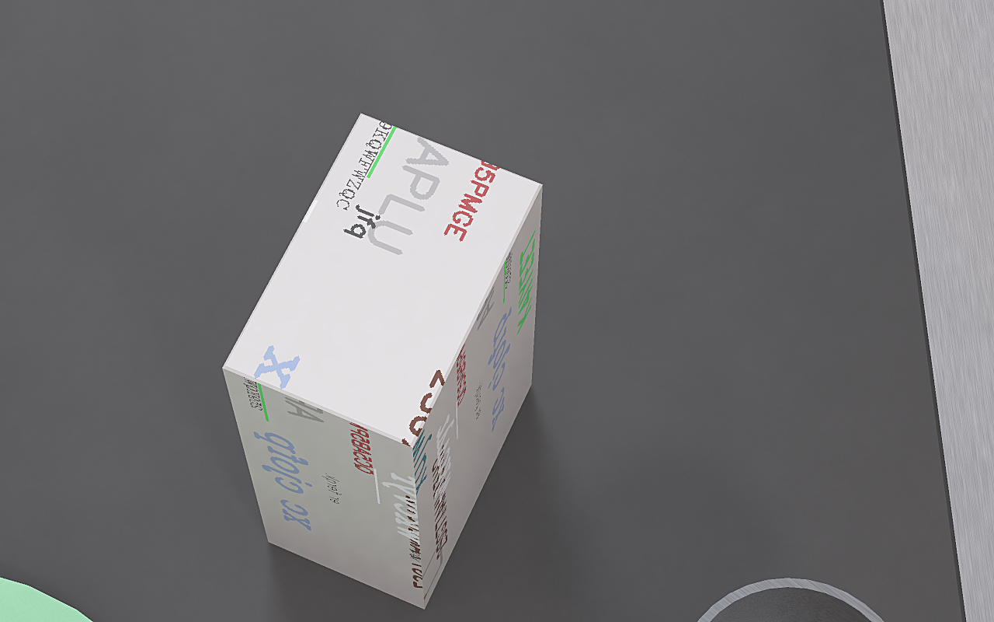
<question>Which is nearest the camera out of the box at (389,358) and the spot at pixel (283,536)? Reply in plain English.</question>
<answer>When the box at (389,358) and the spot at pixel (283,536) are compared by distance to the camera, the closer is the box at (389,358).</answer>
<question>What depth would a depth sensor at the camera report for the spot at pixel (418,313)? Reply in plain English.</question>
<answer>The spot at pixel (418,313) is at a depth of 654mm.</answer>
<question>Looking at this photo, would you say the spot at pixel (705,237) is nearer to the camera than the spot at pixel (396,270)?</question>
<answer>No.</answer>
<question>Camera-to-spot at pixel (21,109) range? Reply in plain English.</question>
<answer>The spot at pixel (21,109) lies at roughly 867mm from the camera.</answer>
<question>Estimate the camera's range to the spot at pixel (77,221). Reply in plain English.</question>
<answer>The distance from the camera to the spot at pixel (77,221) is 845mm.</answer>
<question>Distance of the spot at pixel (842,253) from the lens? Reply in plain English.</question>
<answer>The range from the camera to the spot at pixel (842,253) is 842mm.</answer>
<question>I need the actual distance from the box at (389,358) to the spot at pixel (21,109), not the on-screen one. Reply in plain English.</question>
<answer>The actual distance between the box at (389,358) and the spot at pixel (21,109) is close to 286mm.</answer>
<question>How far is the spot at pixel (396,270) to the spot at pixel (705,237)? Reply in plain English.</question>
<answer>The distance separating the spot at pixel (396,270) and the spot at pixel (705,237) is roughly 216mm.</answer>
